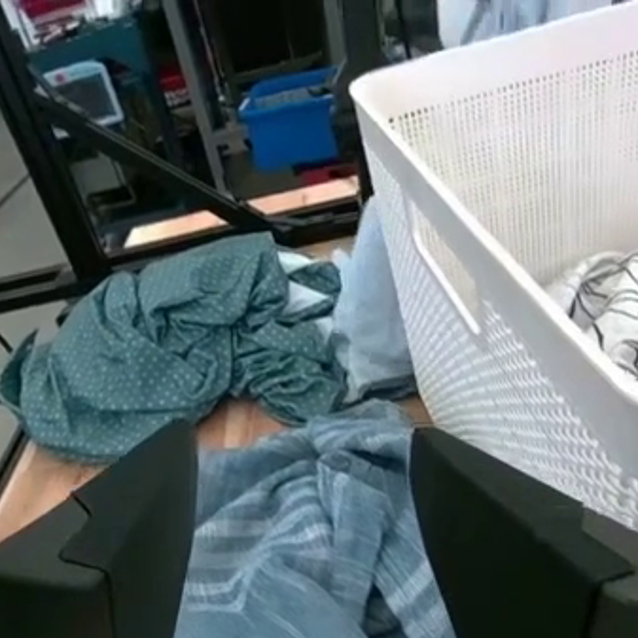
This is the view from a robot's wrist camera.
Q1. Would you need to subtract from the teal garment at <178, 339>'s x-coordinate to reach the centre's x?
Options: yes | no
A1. no

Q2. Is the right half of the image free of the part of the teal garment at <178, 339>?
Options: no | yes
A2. yes

